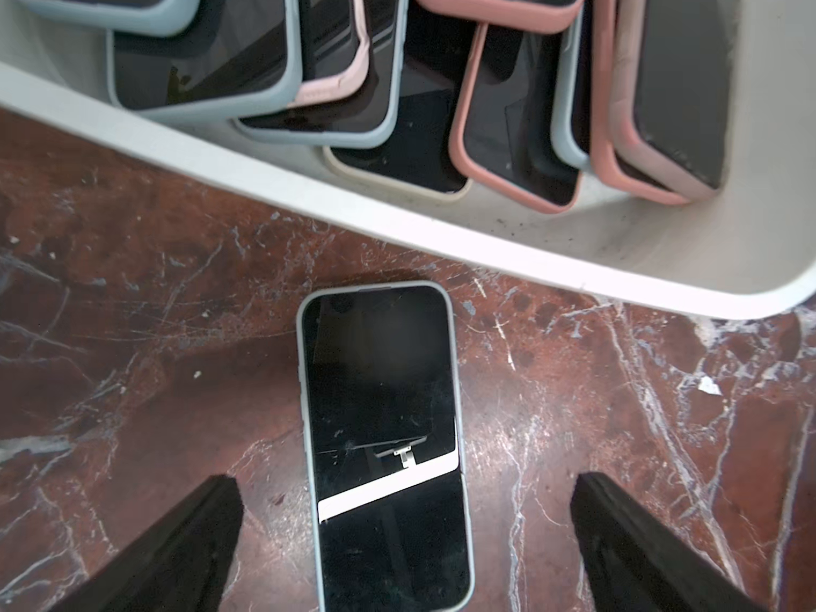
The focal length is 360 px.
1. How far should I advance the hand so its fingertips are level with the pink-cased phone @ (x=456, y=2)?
128 millimetres
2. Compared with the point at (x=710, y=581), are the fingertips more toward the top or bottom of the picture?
Top
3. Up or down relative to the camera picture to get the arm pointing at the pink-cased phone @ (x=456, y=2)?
Up
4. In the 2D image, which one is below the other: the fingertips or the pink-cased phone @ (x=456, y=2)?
The fingertips
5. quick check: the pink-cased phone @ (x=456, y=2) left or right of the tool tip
Right
